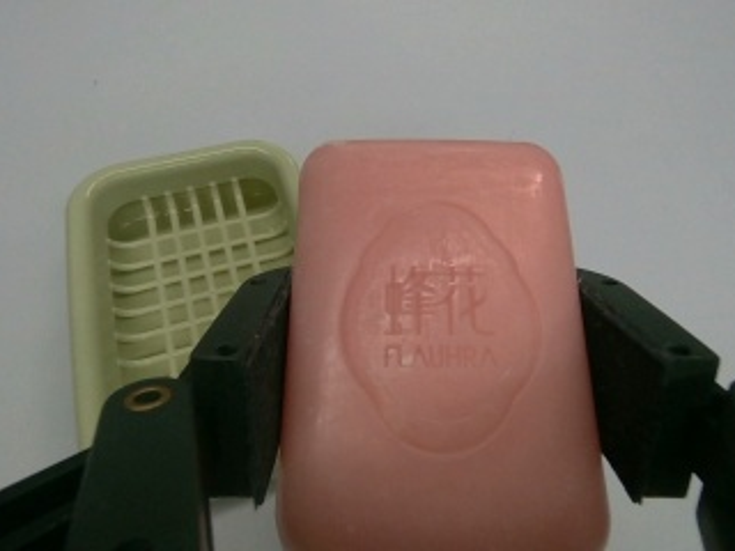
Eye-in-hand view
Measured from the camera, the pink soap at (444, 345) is 78 mm away.
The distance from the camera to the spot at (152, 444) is 58 mm.
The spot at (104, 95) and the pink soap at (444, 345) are 246 mm apart.
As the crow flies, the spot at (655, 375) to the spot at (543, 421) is 17 mm.
